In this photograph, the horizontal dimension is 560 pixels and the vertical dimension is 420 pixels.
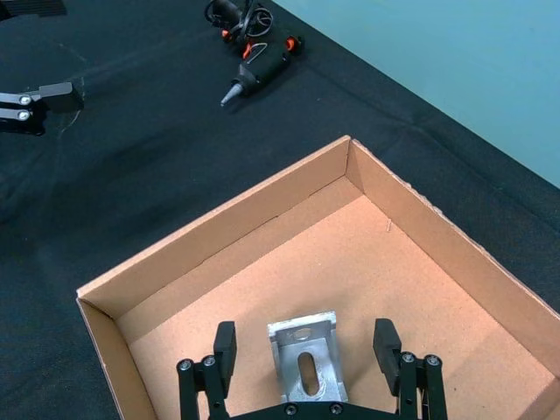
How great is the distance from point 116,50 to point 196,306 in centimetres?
32.0

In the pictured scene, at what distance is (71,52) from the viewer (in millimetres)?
385

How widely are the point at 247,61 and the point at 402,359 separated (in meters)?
0.286

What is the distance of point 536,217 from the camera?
0.244 metres

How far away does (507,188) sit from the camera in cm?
25.9

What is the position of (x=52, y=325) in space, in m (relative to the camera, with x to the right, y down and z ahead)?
(-0.146, 0.074, 0.219)

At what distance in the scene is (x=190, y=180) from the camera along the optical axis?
280 millimetres

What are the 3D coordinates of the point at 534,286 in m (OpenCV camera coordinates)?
(0.164, 0.049, 0.219)

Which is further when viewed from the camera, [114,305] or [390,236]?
[390,236]

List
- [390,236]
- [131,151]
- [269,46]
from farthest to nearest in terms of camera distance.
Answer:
[269,46] → [131,151] → [390,236]

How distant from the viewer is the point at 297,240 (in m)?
0.245

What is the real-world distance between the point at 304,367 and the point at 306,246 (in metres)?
0.080

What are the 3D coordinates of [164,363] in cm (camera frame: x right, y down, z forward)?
(-6.8, 9.1, 20.4)

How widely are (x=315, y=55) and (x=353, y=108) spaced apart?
0.090 meters

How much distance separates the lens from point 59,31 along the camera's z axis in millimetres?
409

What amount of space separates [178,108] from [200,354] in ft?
0.741

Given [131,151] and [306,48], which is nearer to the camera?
[131,151]

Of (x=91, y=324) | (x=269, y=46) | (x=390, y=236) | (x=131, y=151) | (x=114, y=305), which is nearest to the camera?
(x=91, y=324)

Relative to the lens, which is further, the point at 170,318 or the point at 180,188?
the point at 180,188

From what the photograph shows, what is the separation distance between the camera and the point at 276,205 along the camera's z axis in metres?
0.245

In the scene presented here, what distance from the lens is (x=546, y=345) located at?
18.6 centimetres

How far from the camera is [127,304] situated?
217mm

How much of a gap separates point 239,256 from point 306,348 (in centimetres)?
7.7
